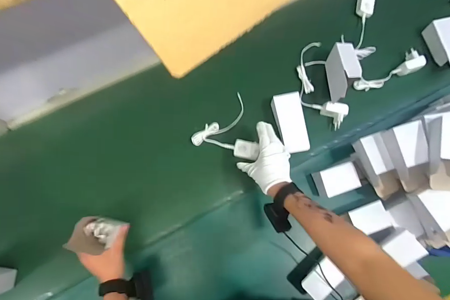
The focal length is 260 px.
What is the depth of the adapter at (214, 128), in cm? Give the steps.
Edges: (191, 142), (241, 96)
Physical span ≈ 16.9 cm
Span in pixels = √((241 − 191)² + (142 − 96)²) = 68 px
Depth = focal length × physical span ÷ span in pixels = 260 × 16.9 ÷ 68 = 64.6 cm
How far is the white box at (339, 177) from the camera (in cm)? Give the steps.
Edges: (315, 187), (357, 172)
Physical span ≈ 10.9 cm
Span in pixels = √((357 − 315)² + (187 − 172)²) = 45 px
Depth = focal length × physical span ÷ span in pixels = 260 × 10.9 ÷ 45 = 63.0 cm
